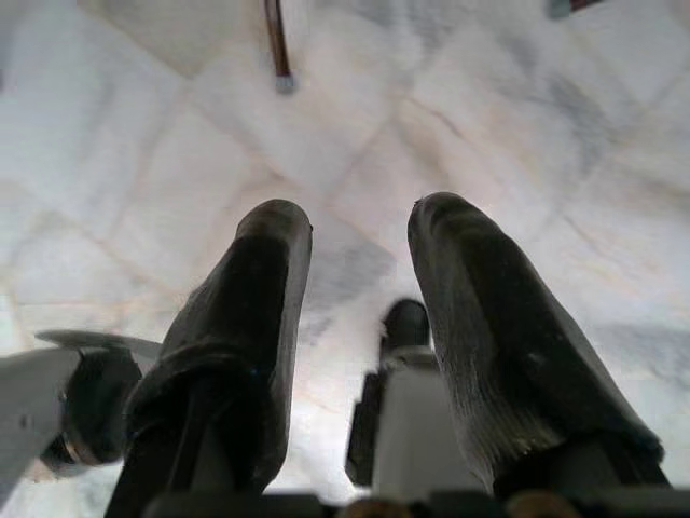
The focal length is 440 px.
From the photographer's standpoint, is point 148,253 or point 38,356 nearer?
point 38,356

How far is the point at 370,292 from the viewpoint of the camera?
659mm

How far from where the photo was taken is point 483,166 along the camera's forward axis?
64.2 cm

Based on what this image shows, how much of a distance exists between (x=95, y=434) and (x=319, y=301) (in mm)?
388

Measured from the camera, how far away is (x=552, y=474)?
7.2cm

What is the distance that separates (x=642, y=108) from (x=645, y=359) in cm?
36.9

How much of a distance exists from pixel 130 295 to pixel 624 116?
2.598ft

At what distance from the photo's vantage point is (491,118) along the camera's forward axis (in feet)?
2.093

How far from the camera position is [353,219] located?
0.655m

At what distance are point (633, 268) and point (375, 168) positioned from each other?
0.408 metres

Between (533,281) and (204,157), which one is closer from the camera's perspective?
(533,281)

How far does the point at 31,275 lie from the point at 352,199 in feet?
1.738

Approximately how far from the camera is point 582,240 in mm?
642

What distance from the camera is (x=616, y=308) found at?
645 millimetres

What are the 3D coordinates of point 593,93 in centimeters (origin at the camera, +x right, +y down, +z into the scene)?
(35.8, -23.5, 62.9)

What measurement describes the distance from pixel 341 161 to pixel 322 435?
42.0 centimetres

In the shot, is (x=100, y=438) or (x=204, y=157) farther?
(x=204, y=157)

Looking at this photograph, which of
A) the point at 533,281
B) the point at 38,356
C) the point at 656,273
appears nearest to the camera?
the point at 533,281

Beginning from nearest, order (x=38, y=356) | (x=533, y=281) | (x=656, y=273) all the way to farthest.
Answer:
(x=533, y=281)
(x=38, y=356)
(x=656, y=273)

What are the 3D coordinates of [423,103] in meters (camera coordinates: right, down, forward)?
(0.113, -0.225, 0.642)

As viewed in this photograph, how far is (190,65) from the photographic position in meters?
0.657

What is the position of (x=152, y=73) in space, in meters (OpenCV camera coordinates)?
(-0.299, -0.279, 0.664)

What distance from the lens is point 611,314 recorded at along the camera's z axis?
64.6cm
